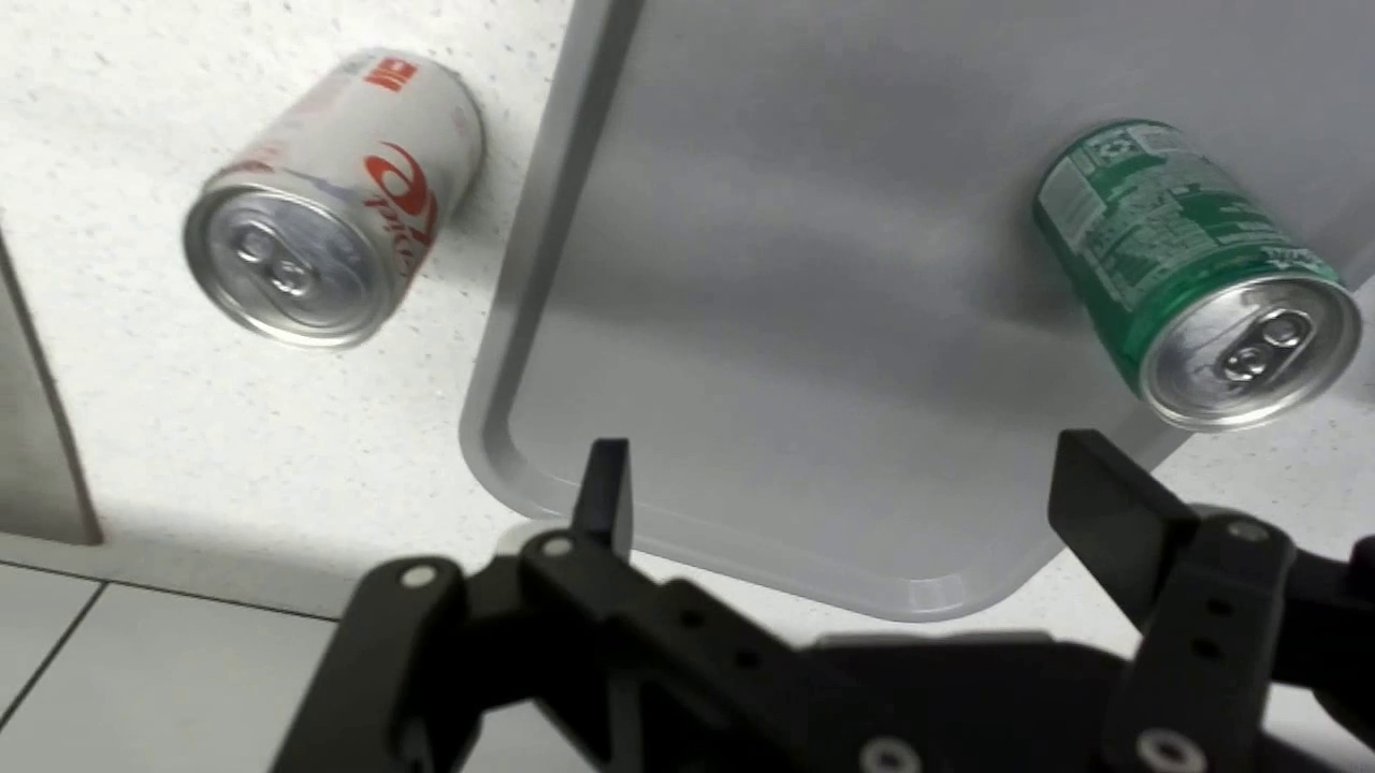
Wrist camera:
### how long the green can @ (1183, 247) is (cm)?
I'd put the green can @ (1183, 247) at 10.8cm.

